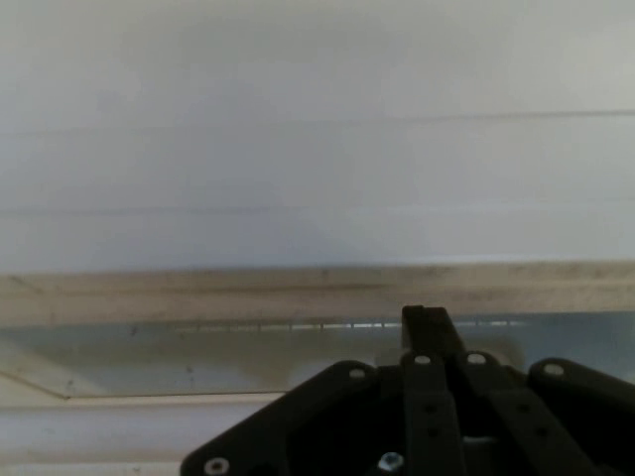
(1) How far is pixel (28, 287) from pixel (309, 416), in centimetres? No need to be exact. Say it as you would aloud.
Solution: fourteen centimetres
(2) How far does pixel (164, 147) lie from the point of view of this shot, in centimetres? No need to be exact. Say it as you would aloud.
Solution: twenty-three centimetres
(3) Camera-to-pixel (150, 204) range, in centimetres? No need to be exact. Say it as you would aloud.
Solution: twenty-two centimetres
(4) Estimate the camera's range to pixel (309, 416). (Unit: centimetres) No need to be exact. Say it as you would aloud.
Solution: twelve centimetres
(5) Range to pixel (542, 193), in centimetres? No need to be exact. Say it as you would aloud.
Solution: twenty-one centimetres
(6) What distance separates pixel (542, 193) from pixel (194, 149), in centimetres? No need to be exact. Say it as you would aloud.
Solution: thirteen centimetres
(7) What depth does the camera see pixel (403, 149) at, in centimetres? No need to be exact. Say it as you would aloud.
Solution: twenty-two centimetres
